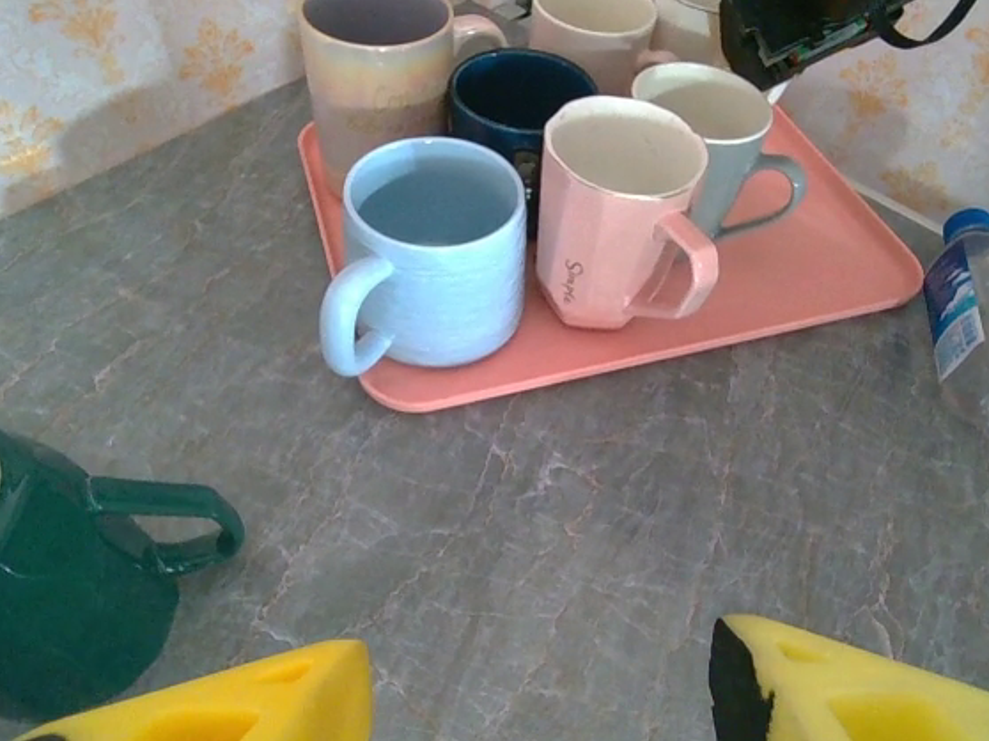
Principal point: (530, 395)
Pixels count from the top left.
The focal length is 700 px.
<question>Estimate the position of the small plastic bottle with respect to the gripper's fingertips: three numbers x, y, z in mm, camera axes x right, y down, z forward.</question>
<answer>(253, -75, 295)</answer>
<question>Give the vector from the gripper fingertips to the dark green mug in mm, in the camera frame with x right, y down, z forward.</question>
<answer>(-156, 27, 135)</answer>
